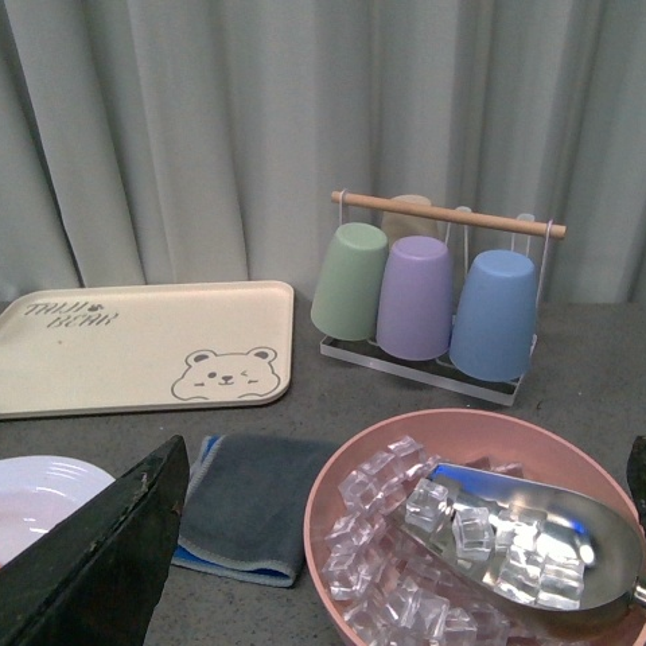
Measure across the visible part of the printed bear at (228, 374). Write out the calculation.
Physical span: about 10.4 cm
Opposite edges: (180, 377), (273, 372)
Span in the image = sqrt((273 - 180)^2 + (377 - 372)^2) = 93 px
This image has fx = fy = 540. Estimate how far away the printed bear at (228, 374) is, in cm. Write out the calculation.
Distance = focal length * physical span / span in the image = 540 * 10.4 / 93 = 60.4 cm
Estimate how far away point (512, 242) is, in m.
0.55
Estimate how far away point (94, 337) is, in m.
0.67
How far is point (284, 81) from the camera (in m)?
0.61
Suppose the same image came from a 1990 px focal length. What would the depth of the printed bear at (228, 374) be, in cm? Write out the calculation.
Distance = focal length * physical span / span in the image = 1990 * 10.4 / 93 = 222.5 cm
